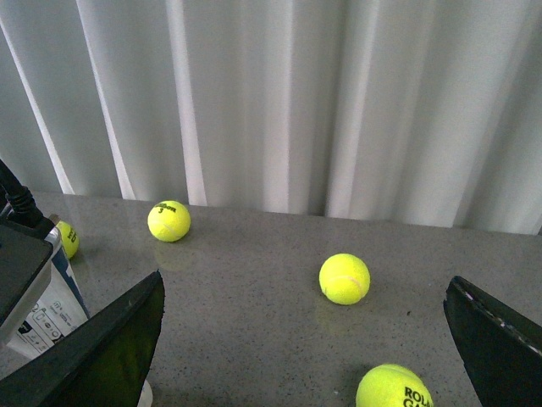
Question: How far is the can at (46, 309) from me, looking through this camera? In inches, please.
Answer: 9.1

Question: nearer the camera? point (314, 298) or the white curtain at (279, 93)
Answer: point (314, 298)

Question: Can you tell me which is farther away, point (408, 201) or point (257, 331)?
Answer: point (408, 201)

